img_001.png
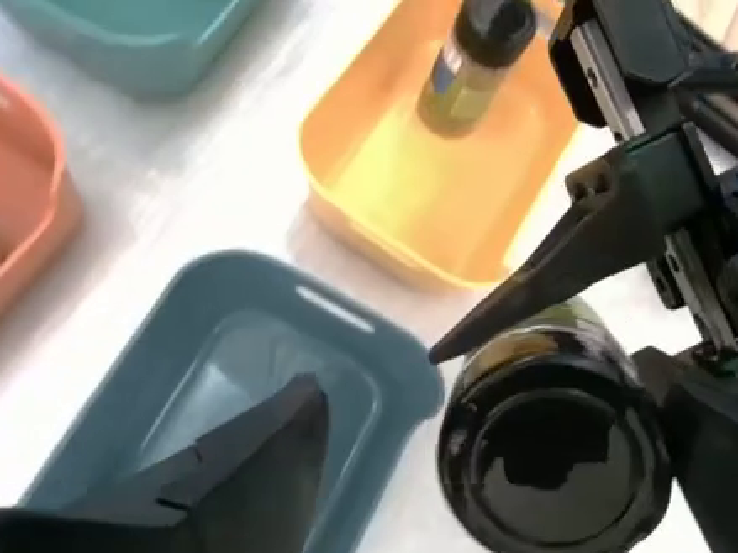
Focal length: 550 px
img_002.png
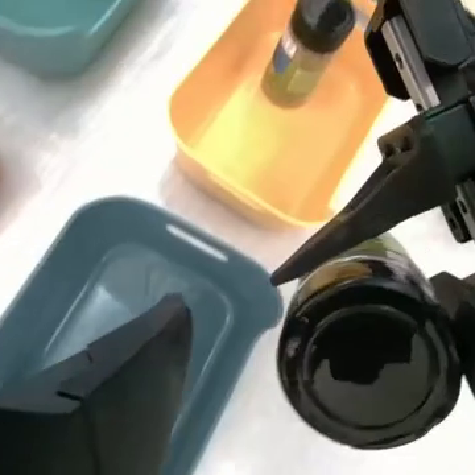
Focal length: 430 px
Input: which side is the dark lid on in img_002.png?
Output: right
